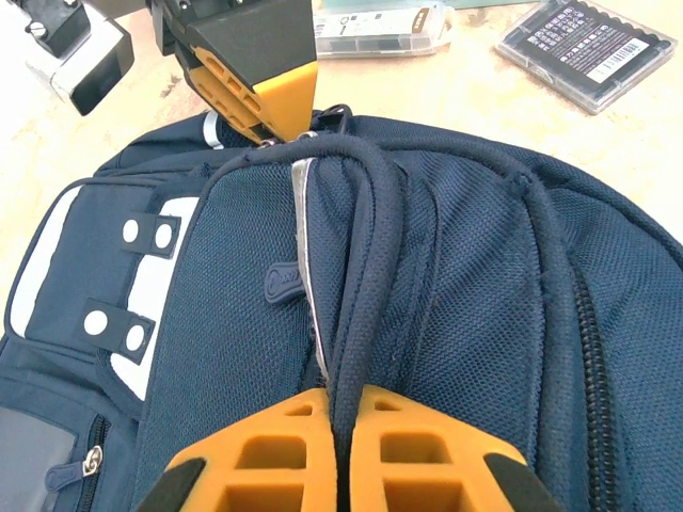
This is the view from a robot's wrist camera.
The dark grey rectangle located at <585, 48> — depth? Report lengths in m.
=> 0.256
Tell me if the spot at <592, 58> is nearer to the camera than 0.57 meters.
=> Yes.
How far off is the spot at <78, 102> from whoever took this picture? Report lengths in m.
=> 0.189
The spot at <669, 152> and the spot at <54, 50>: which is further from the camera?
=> spot at <669, 152>
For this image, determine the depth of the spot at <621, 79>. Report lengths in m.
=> 0.242
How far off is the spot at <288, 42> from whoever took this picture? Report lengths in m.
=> 0.184
